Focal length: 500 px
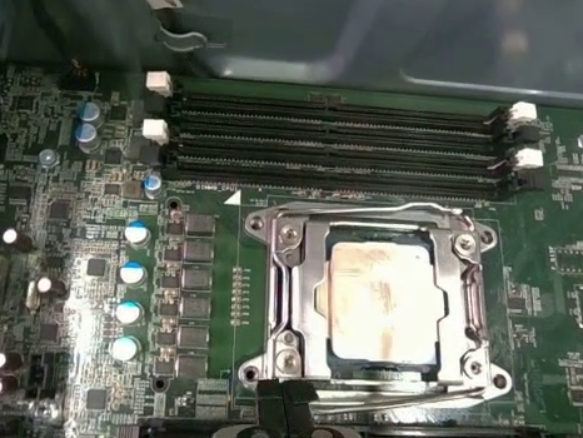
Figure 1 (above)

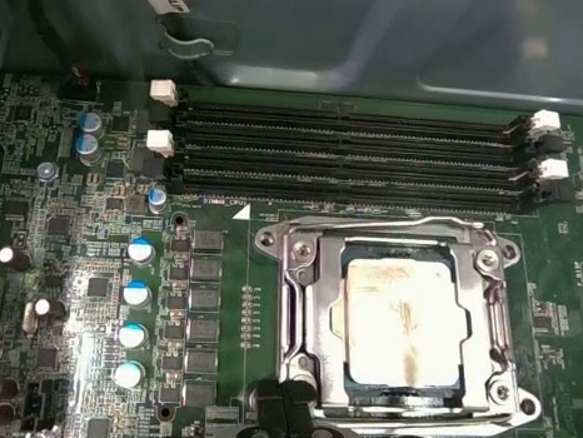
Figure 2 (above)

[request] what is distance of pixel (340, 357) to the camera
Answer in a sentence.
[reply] The distance between the camera and pixel (340, 357) comes out to 17.0 centimeters.
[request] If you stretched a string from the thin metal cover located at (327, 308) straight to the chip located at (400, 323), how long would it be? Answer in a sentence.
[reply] A straight line from the thin metal cover located at (327, 308) to the chip located at (400, 323) would be 2.6 centimeters long.
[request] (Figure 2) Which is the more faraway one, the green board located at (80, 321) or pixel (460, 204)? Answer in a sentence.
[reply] Depth comparison of the green board located at (80, 321) and pixel (460, 204): the farther is pixel (460, 204).
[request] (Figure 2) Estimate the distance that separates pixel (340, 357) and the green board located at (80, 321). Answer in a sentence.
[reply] Measured point to point, pixel (340, 357) and the green board located at (80, 321) are 8.9 centimeters apart.
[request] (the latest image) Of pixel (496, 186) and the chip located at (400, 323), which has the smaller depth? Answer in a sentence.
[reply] Of pixel (496, 186) and the chip located at (400, 323), nearest the camera position is the chip located at (400, 323).
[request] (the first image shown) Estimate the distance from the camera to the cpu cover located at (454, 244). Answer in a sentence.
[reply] Along the camera's viewing axis, the cpu cover located at (454, 244) is 19.9 centimeters out.
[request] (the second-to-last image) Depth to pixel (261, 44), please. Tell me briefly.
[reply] In camera coordinates, pixel (261, 44) has a depth of 19.4 centimeters.
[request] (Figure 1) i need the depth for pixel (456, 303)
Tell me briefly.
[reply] The range from the camera to pixel (456, 303) is 19.3 centimeters.
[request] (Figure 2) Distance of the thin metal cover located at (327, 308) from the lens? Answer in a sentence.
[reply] The camera is separated from the thin metal cover located at (327, 308) by 17.4 centimeters.
